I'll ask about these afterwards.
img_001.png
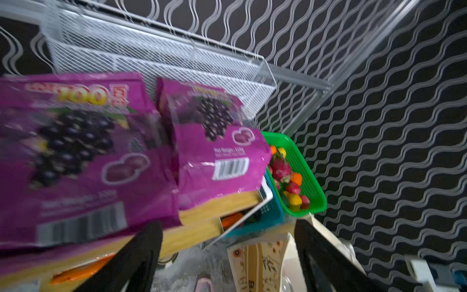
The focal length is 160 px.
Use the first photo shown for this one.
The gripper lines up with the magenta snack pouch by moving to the left.
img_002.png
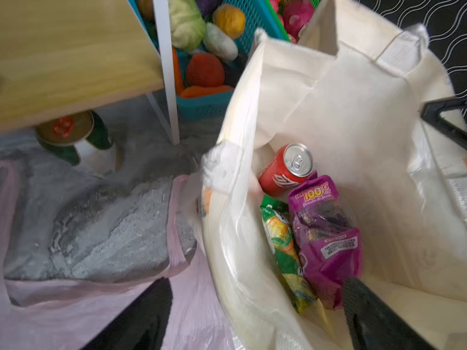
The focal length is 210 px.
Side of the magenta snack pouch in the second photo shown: right.
